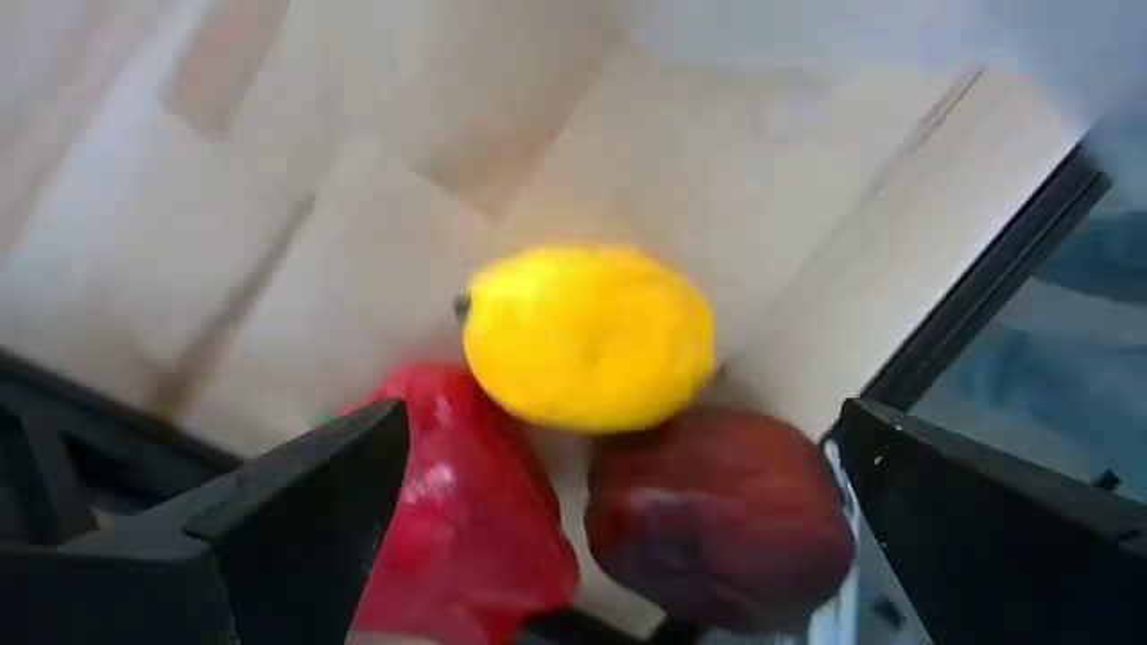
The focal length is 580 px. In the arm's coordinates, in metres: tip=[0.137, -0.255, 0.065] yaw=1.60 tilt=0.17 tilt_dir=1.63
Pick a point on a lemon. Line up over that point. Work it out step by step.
Lemon: at (588, 337)
Going straight down, the gripper lands at: (592, 354)
Gap right in the picture ~ -0.001 m
Gap up in the picture ~ 0.004 m
Picture right, in the arm's axes = (cos(yaw), sin(yaw)) = (cos(1.60), sin(1.60)) = (-0.029, 1.000)
Picture up, in the arm's axes = (-sin(yaw), cos(yaw)) = (-1.000, -0.029)
Move = gap right * picture right + gap up * picture up = -0.001 * (-0.029, 1.000) + 0.004 * (-1.000, -0.029) = (-0.004, -0.001) m
Target = tip + move = (0.137, -0.255) + (-0.004, -0.001) = (0.133, -0.256) m
Length of the move = sqrt((-0.004)**2 + (-0.001)**2) = 0.004 m
Lined up to begin with (within 0.02 m)? 0.004 < 0.02, so yes
